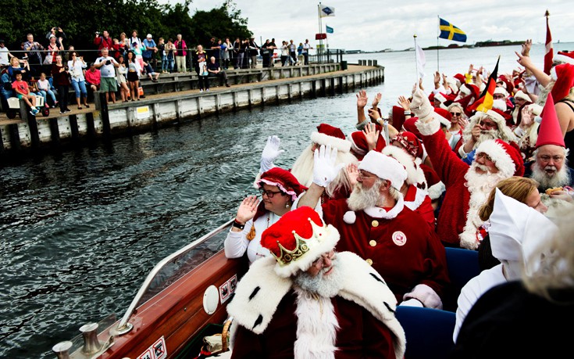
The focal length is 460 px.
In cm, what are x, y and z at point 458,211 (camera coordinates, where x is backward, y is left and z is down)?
(-353, -132, 25)

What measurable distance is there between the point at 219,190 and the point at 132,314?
7.66m

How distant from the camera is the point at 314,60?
35.5 meters

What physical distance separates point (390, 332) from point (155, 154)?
1202 cm

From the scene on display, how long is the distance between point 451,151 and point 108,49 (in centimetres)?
1511

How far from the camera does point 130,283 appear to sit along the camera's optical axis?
6059 mm

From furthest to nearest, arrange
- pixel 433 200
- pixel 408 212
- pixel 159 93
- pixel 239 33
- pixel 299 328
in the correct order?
pixel 239 33 → pixel 159 93 → pixel 433 200 → pixel 408 212 → pixel 299 328

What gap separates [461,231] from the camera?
3443 millimetres

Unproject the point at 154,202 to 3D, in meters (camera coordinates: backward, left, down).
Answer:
(-9.10, 2.63, 0.46)

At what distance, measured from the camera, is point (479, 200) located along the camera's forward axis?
335 centimetres

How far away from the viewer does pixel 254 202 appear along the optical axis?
3.16 metres

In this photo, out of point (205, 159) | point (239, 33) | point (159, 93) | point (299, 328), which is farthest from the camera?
point (239, 33)

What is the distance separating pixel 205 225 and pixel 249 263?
4833 mm

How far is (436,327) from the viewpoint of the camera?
7.27ft

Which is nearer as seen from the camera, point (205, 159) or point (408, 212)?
point (408, 212)

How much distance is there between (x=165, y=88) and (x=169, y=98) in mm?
1965

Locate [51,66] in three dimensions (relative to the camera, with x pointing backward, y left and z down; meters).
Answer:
(-14.28, 7.29, -3.51)

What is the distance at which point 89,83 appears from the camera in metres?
15.2

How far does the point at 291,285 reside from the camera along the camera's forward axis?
2.02 metres

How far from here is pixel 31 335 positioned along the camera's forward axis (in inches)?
196

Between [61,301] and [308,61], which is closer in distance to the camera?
[61,301]

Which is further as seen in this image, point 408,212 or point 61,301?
point 61,301

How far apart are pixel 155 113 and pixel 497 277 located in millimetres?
16480
